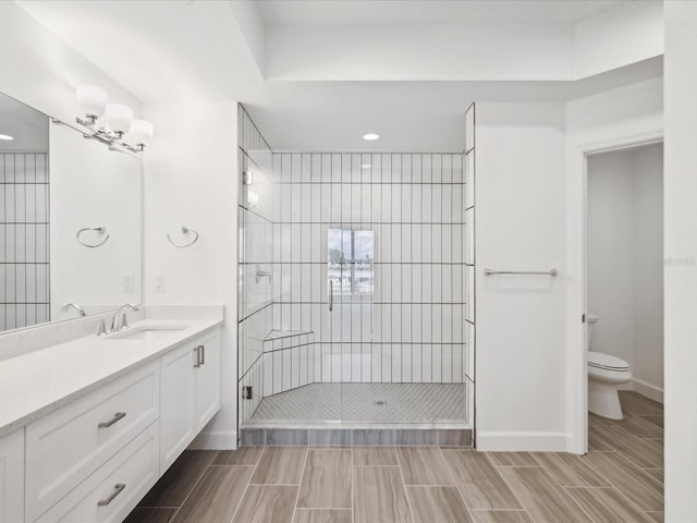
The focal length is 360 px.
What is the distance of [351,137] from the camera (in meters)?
3.06

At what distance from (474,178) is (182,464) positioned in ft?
8.71

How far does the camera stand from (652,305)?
3.30m

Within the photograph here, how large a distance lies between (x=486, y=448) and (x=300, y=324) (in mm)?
1825

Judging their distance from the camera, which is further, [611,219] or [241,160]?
[611,219]

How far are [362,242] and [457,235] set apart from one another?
3.05ft

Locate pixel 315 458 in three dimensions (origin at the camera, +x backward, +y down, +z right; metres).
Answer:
(-2.34, 1.27, -0.21)

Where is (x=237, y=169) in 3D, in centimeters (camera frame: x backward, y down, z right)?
(-246, -63, -75)

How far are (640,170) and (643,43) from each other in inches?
72.0

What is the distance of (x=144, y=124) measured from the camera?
222 cm

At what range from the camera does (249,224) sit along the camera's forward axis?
269cm

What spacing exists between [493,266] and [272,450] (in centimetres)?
194

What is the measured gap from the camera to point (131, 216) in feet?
7.75

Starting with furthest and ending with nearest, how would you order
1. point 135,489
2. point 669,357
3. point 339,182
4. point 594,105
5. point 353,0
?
point 339,182
point 594,105
point 353,0
point 135,489
point 669,357

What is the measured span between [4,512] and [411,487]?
1778mm

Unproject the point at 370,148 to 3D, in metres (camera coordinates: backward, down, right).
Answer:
(-3.33, -1.03, 0.20)

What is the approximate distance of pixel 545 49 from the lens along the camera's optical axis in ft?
7.13

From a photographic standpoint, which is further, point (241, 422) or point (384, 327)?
point (384, 327)

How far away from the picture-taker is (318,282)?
3.43 meters

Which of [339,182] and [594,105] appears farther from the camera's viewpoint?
[339,182]

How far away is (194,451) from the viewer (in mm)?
2398

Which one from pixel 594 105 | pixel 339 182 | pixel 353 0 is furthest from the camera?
pixel 339 182

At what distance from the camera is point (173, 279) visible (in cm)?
245
